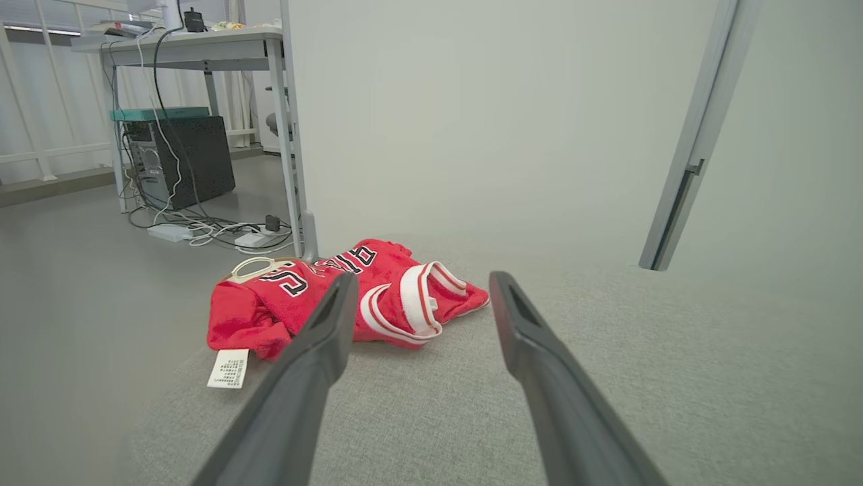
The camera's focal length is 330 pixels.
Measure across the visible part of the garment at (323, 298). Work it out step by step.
Actual size ~ 25.2 cm
Endpoints: (211, 307), (477, 288)
Apparent size = sqrt((477 - 211)**2 + (307 - 288)**2) = 267 px
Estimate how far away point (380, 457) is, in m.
0.22
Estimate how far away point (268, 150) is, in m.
3.50
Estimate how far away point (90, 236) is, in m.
1.48
